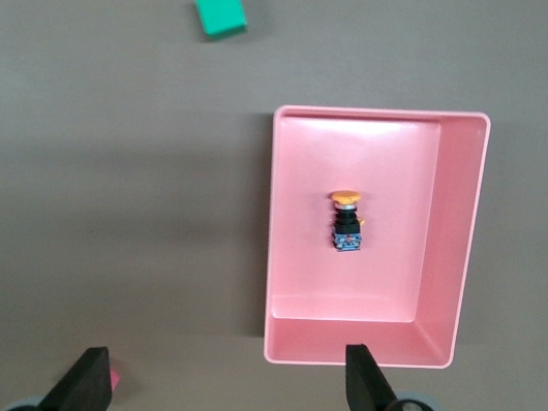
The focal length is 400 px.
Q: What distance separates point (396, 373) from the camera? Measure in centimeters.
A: The depth is 63.6cm.
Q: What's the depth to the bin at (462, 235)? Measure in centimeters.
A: Somewhere near 49.9cm.
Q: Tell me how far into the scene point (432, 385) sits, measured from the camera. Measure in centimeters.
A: Estimated at 64.3cm.
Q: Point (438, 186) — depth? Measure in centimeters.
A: Close to 55.6cm.
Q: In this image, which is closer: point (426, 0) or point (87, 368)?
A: Looks like point (87, 368).
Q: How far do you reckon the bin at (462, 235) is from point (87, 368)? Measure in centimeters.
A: Around 47.3cm, point to point.
